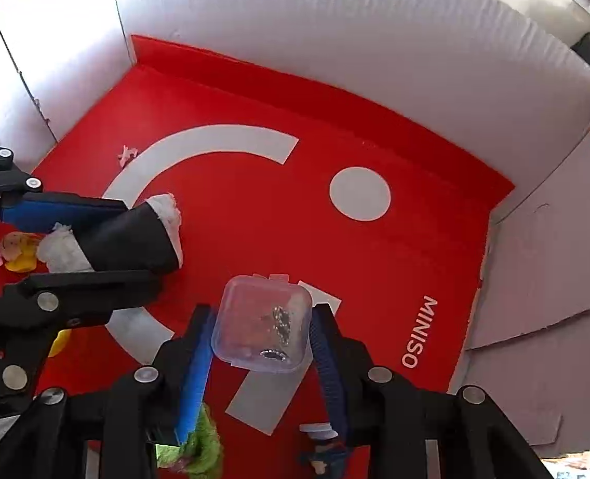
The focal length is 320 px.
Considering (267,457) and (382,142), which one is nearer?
(267,457)

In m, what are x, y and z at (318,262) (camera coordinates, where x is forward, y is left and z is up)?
(0.145, -0.011, -0.010)

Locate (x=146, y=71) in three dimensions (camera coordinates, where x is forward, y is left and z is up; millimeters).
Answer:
(182, 98, 116)

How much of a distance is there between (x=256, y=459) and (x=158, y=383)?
0.233 ft

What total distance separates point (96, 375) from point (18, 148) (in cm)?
13.4

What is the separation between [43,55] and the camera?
11.6cm

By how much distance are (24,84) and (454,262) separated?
0.25 m

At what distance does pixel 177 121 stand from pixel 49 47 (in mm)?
94

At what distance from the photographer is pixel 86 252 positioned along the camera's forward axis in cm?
10.8

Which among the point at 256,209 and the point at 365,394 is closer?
the point at 365,394

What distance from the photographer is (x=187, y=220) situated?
0.480 feet

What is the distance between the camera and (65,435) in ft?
0.16

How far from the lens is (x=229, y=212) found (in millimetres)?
150

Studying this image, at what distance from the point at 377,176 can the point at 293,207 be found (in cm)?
4.9

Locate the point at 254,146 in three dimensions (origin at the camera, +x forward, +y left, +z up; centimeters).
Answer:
(16.5, 2.1, 4.9)

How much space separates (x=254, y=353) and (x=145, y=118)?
0.483 ft

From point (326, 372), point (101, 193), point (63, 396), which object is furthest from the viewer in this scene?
point (101, 193)

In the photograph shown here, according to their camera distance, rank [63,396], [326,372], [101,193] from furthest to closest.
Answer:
[101,193], [326,372], [63,396]

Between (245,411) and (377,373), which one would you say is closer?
(377,373)

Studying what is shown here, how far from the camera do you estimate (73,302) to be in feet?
0.28

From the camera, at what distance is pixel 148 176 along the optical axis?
0.503ft

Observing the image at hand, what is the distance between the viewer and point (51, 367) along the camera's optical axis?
110mm

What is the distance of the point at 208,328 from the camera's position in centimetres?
10.3
